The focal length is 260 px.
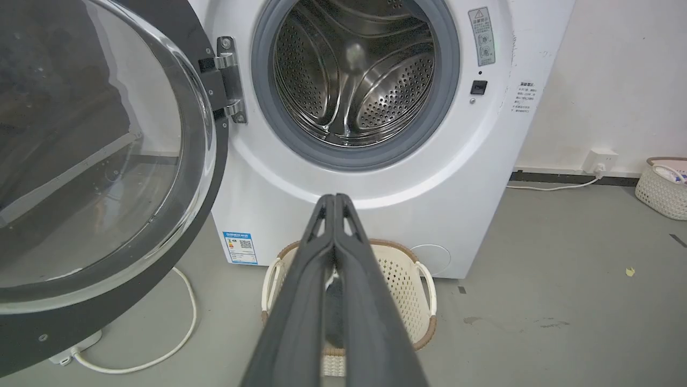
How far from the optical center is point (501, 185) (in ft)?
1.590

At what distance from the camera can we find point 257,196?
54.6 centimetres

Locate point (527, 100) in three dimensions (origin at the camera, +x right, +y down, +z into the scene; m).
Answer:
(0.295, -0.137, 0.401)

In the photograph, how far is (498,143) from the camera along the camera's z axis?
44.3cm

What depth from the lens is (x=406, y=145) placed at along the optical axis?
1.574 feet

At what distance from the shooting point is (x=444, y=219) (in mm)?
541

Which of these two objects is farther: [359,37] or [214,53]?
[359,37]

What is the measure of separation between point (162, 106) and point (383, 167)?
0.364m

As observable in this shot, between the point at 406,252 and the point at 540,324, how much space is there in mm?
358

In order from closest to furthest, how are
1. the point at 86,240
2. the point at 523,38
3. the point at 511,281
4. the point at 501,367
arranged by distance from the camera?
the point at 86,240 → the point at 523,38 → the point at 501,367 → the point at 511,281

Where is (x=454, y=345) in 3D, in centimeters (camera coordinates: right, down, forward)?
(24.1, 33.3, 54.0)

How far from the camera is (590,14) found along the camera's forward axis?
2.447ft

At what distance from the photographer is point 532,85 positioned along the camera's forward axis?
389mm

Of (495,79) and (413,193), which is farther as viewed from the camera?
(413,193)

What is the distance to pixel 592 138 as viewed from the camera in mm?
954

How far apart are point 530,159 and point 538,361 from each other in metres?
0.771

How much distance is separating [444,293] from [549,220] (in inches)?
20.78

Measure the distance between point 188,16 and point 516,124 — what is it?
1.670 feet

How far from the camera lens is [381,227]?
1.849ft

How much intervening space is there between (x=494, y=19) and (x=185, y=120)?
44.6 centimetres

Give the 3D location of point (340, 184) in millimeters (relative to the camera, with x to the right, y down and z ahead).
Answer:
(0, -6, 534)

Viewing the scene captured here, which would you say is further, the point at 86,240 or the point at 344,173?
the point at 344,173

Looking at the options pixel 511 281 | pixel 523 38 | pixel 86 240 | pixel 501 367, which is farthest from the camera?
pixel 511 281
